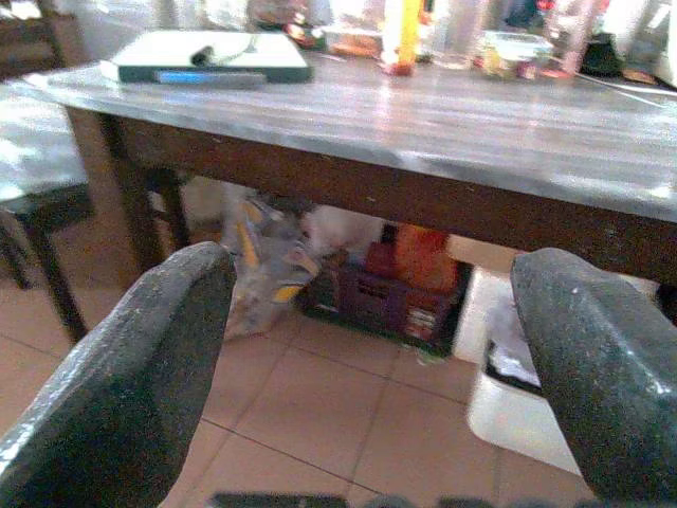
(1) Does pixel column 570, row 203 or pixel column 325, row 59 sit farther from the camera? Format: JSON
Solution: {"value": "pixel column 325, row 59"}
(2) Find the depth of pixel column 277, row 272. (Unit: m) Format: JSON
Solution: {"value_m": 1.010}
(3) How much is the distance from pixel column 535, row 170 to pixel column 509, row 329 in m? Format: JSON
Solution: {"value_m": 0.549}
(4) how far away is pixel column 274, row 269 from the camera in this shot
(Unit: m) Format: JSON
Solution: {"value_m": 1.014}
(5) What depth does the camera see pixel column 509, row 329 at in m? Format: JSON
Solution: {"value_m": 0.847}
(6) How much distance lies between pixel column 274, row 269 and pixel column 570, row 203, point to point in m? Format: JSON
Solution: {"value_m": 0.721}
